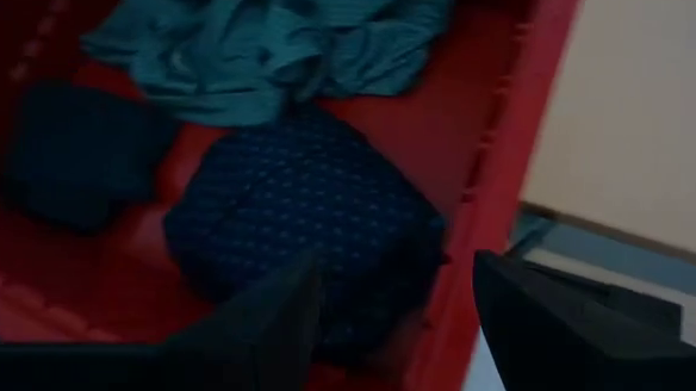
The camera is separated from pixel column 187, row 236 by 14.5 in.
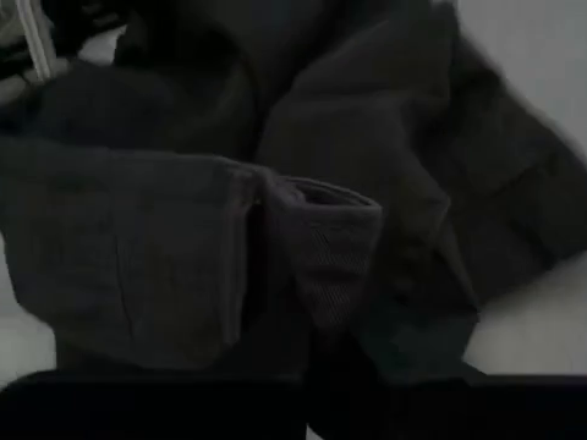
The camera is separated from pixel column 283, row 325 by 2.9 in.
